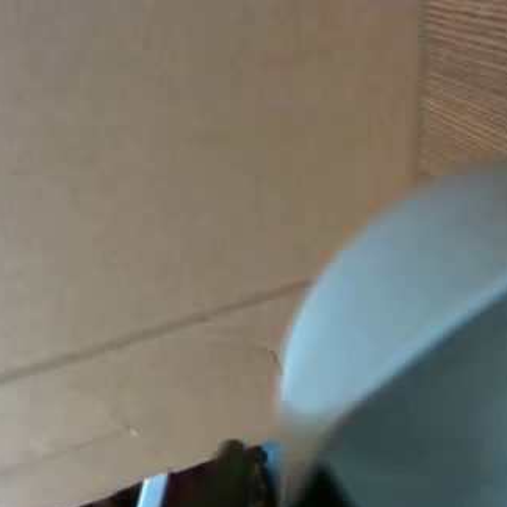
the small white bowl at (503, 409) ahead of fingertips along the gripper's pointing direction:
4.0 cm
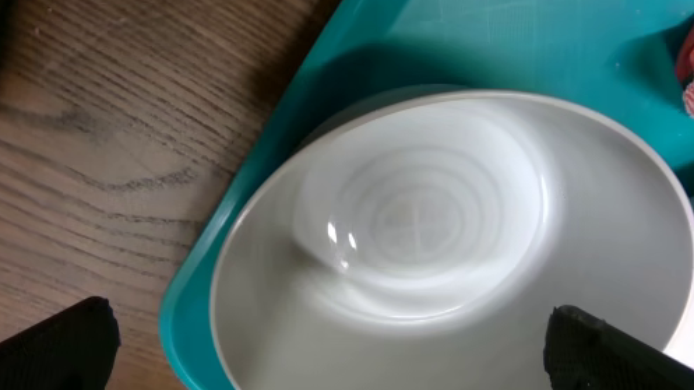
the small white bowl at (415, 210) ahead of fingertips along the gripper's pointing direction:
5.8 cm
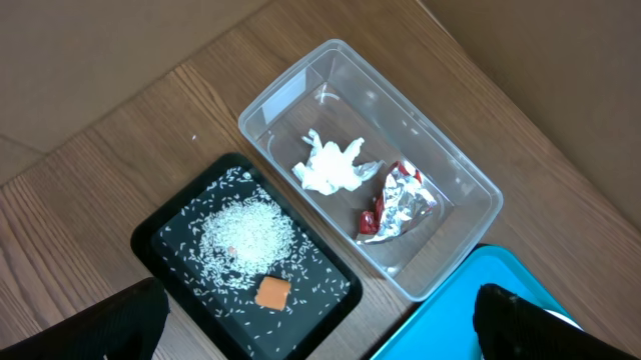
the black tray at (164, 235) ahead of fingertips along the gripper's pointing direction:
30.0 cm
